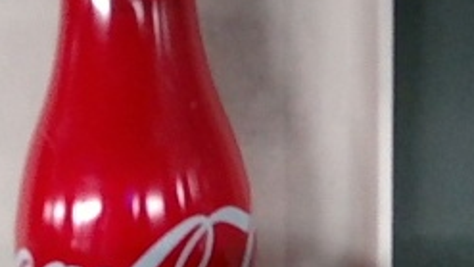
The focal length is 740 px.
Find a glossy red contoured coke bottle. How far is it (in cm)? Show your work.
Position in the image: (135, 252)
Endpoints: (25, 173), (244, 173)
Span in pixels = 244 - 25 = 219 px
True span: about 4.7 cm
Depth = focal length * true span / span in pixels = 740 * 4.7 / 219 = 15.9 cm
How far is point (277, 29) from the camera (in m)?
0.189
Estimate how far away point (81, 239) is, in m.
0.147
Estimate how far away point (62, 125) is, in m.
0.156
